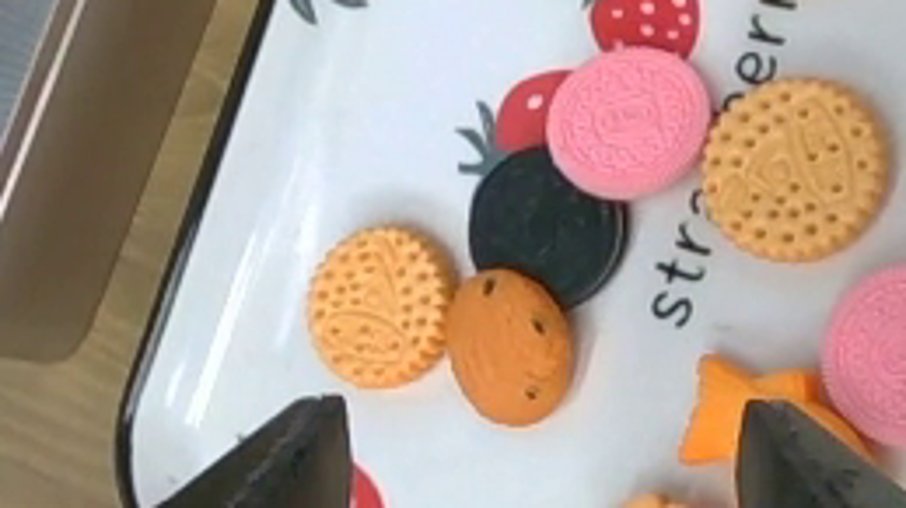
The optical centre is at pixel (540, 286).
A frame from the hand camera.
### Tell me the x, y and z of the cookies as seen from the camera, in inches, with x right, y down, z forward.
(2.6, -1.1, 13.4)

